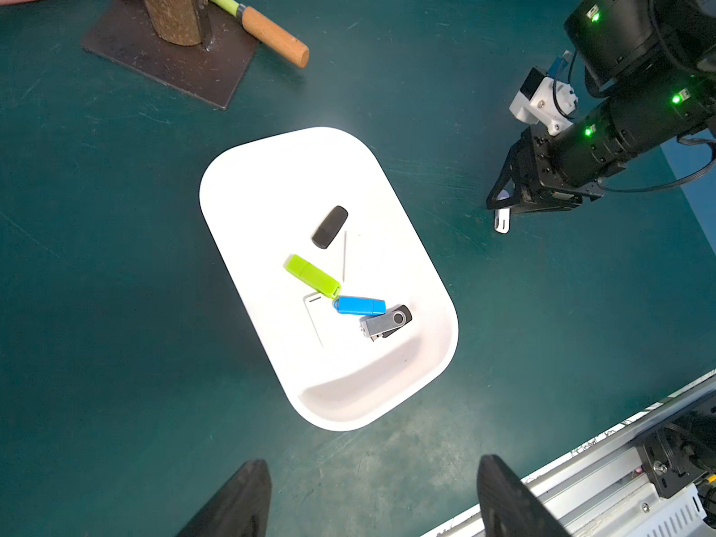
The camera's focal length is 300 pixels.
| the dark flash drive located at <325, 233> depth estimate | 31.1 cm. |
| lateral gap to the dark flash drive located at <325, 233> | Left 5.3 cm. |
